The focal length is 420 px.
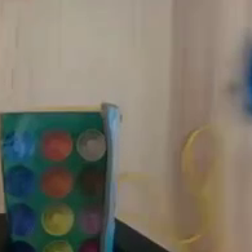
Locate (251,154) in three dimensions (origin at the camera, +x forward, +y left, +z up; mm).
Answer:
(289, -76, -19)

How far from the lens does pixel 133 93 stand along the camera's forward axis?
264mm

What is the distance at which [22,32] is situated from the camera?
0.241 metres

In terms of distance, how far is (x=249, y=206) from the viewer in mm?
289

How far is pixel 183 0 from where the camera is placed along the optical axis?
27.6 cm

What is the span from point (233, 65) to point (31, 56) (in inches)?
4.98

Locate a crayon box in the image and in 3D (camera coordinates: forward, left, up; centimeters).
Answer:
[53,201], at (8.6, 1.5, -1.6)

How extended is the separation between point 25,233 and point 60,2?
0.627ft

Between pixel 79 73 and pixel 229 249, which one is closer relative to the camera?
pixel 79 73

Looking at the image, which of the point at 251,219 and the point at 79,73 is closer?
the point at 79,73

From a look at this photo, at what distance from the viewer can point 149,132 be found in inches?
10.50

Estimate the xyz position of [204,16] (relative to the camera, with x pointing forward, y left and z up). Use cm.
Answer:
(28.1, -4.5, 6.7)

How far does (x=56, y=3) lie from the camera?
0.816 ft

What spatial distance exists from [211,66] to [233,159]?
60mm

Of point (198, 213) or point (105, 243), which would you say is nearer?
point (105, 243)

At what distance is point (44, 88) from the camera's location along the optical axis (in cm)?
24.5

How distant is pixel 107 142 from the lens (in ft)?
0.288

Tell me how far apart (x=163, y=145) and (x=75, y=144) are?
186 mm
